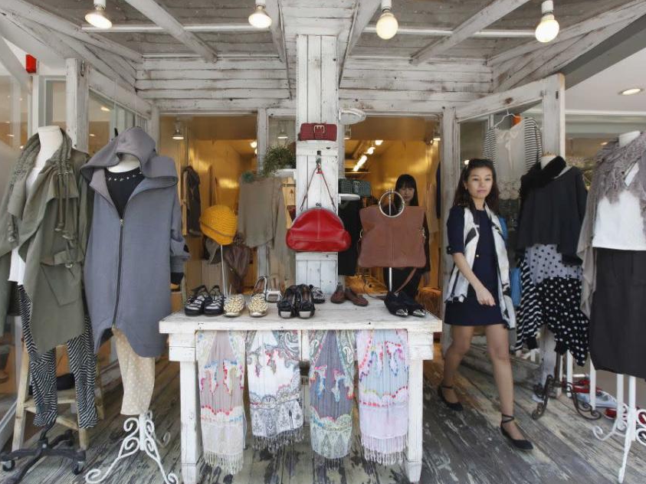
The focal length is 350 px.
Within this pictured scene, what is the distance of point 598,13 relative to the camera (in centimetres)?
283

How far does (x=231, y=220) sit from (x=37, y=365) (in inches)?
75.1

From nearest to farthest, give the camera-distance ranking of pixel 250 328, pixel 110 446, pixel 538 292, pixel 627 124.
pixel 250 328 < pixel 110 446 < pixel 538 292 < pixel 627 124

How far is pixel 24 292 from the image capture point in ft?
6.60

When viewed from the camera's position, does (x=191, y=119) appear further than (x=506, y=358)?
Yes

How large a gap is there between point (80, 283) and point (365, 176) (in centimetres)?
992

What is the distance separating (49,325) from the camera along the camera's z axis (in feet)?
6.19

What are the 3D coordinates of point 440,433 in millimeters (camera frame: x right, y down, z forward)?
(793, 1300, 2406)

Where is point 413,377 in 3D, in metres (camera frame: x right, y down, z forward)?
(0.49, 0.73, 1.91)

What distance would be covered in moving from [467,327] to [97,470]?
2.46 m

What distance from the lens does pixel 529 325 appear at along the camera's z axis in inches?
108

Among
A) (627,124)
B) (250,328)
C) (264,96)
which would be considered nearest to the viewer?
(250,328)

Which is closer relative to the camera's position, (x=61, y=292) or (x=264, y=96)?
(x=61, y=292)

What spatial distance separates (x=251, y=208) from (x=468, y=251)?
7.29 feet

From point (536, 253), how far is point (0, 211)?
3589mm

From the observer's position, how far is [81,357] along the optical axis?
2.07 meters

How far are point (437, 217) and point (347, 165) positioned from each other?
23.4 ft

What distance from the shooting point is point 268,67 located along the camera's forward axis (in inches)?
149

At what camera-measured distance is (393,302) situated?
206 cm

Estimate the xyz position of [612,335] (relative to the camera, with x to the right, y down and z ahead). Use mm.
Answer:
(1715, 556, 2129)

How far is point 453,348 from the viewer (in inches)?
105

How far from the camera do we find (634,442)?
2.37 m

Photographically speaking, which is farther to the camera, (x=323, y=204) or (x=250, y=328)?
(x=323, y=204)
